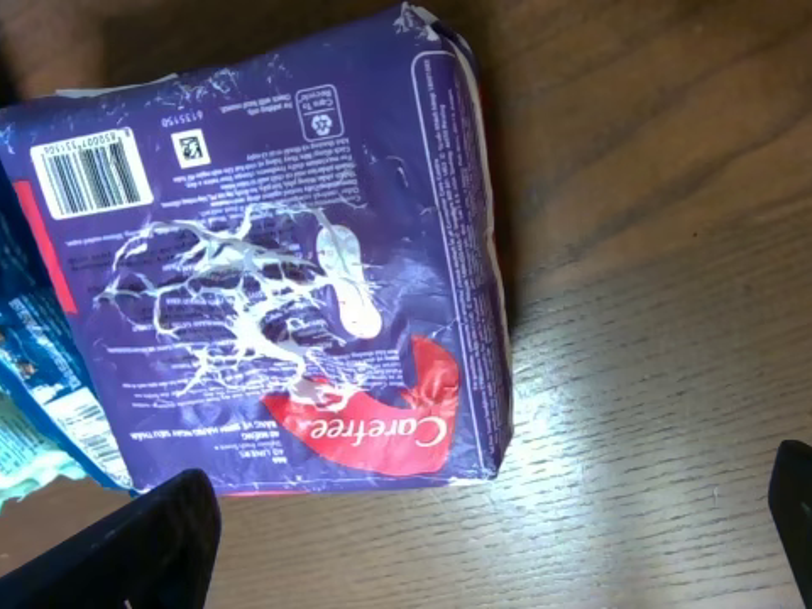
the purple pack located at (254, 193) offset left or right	0.05 m to the left
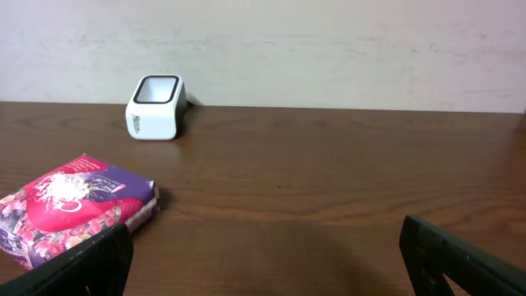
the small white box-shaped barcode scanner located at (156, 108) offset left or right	0.18 m to the left
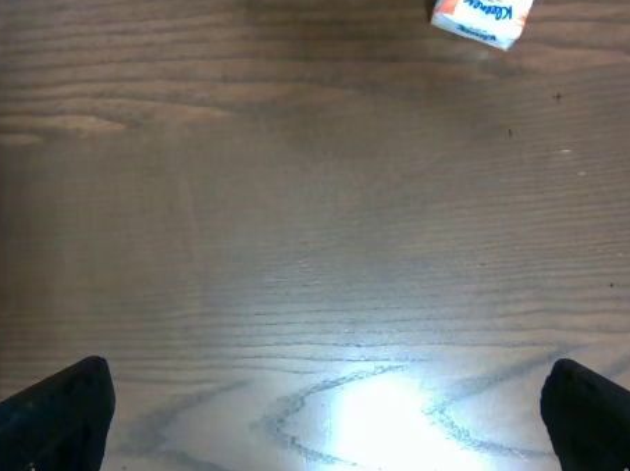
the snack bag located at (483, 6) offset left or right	0.09 m to the right
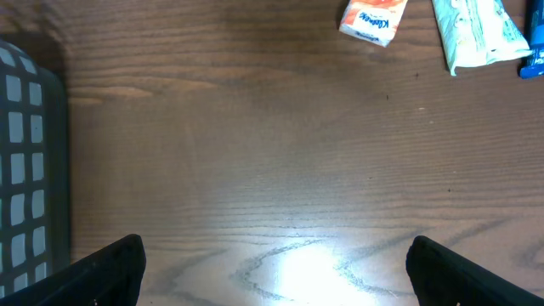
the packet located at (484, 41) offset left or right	0.21 m to the right
